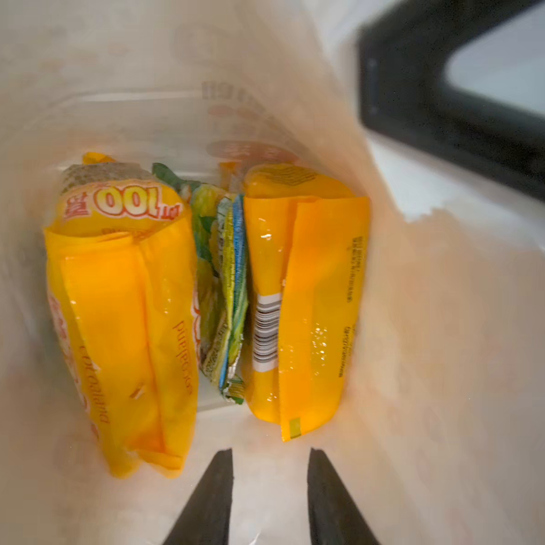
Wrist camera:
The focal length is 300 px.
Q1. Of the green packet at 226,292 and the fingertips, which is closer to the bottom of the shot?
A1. the fingertips

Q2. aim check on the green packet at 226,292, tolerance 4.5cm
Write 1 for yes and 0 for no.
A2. 1

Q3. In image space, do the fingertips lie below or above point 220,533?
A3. above

